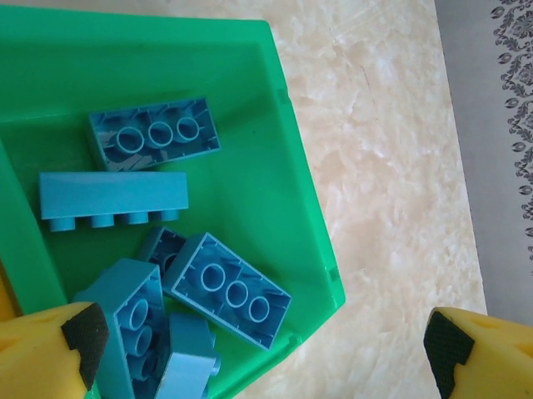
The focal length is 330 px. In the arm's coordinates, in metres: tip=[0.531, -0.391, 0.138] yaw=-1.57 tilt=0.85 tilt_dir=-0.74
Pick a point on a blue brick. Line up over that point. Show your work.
Blue brick: at (208, 278)
Where the gripper would land: (174, 295)
Gap right in the picture ≈ 0.018 m
Gap up in the picture ≈ 0.006 m
Picture right, in the arm's axes = (cos(yaw), sin(yaw)) = (cos(-1.57), sin(-1.57)) = (0.001, -1.000)
Picture up, in the arm's axes = (-sin(yaw), cos(yaw)) = (1.000, 0.001)
Move = gap right × picture right + gap up × picture up = 0.018 × (0.001, -1.000) + 0.006 × (1.000, 0.001) = (0.006, -0.018) m
Target = tip + move = (0.531, -0.391) + (0.006, -0.018) = (0.537, -0.409) m
Length of the move = √(0.006² + (-0.018)²) = 0.019 m
Lined up already (within 0.02 m)? 0.019 < 0.02, so yes
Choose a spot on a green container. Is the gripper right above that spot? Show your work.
Green container: at (71, 64)
Where the gripper would land: (174, 295)
Gap right in the picture ≈ -0.048 m
Gap up in the picture ≈ 0.088 m
Picture right, in the arm's axes = (cos(yaw), sin(yaw)) = (cos(-1.57), sin(-1.57)) = (0.001, -1.000)
Picture up, in the arm's axes = (-sin(yaw), cos(yaw)) = (1.000, 0.001)
Move = gap right × picture right + gap up × picture up = -0.048 × (0.001, -1.000) + 0.088 × (1.000, 0.001) = (0.088, 0.048) m
Target = tip + move = (0.531, -0.391) + (0.088, 0.048) = (0.619, -0.343) m
Length of the move = √(0.088² + 0.048²) = 0.100 m
Lined up (within 0.02 m)? 0.100 ≥ 0.02, so no
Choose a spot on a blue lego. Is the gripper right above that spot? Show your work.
Blue lego: at (97, 195)
Where the gripper would land: (174, 295)
Gap right in the picture ≈ -0.031 m
Gap up in the picture ≈ 0.043 m
Picture right, in the arm's axes = (cos(yaw), sin(yaw)) = (cos(-1.57), sin(-1.57)) = (0.001, -1.000)
Picture up, in the arm's axes = (-sin(yaw), cos(yaw)) = (1.000, 0.001)
Move = gap right × picture right + gap up × picture up = -0.031 × (0.001, -1.000) + 0.043 × (1.000, 0.001) = (0.043, 0.031) m
Target = tip + move = (0.531, -0.391) + (0.043, 0.031) = (0.574, -0.360) m
Length of the move = √(0.043² + 0.031²) = 0.053 m
Lined up (within 0.02 m)? 0.053 ≥ 0.02, so no
